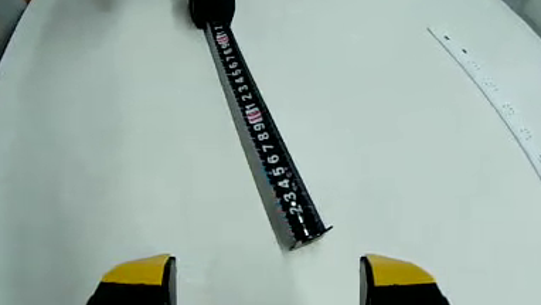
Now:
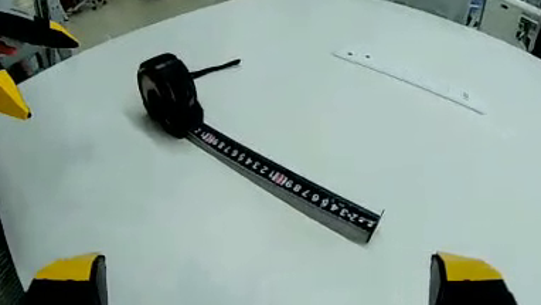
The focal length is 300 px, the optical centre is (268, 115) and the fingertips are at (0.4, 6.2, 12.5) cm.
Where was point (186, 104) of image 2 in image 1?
out of view
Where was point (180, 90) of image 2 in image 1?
out of view
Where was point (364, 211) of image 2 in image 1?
[312, 211]
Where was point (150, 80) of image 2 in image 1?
out of view
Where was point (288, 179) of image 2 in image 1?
[261, 121]
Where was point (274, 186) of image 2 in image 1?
[241, 121]
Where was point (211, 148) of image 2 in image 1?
[217, 49]
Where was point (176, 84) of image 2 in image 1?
out of view
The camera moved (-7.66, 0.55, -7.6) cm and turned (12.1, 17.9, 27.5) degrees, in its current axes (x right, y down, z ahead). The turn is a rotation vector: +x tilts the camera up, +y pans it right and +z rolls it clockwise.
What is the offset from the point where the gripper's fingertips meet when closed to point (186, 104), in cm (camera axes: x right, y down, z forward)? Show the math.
Same point in image 1: out of view, so can't triangulate
Depth ~ 33.6 cm
Right of the camera ~ -9.5 cm
Down from the camera ~ -1.2 cm
Offset = (right, down, depth) - fingertips = (-9.5, -1.2, 33.6) - (0.4, 6.2, 12.5) = (-9.9, -7.4, 21.1) cm
Between the fingers? no
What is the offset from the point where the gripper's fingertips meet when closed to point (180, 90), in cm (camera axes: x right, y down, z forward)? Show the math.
Same point in image 1: out of view, so can't triangulate
Depth ~ 33.0 cm
Right of the camera ~ -10.0 cm
Down from the camera ~ -2.8 cm
Offset = (right, down, depth) - fingertips = (-10.0, -2.8, 33.0) - (0.4, 6.2, 12.5) = (-10.4, -9.0, 20.5) cm
Between the fingers? no
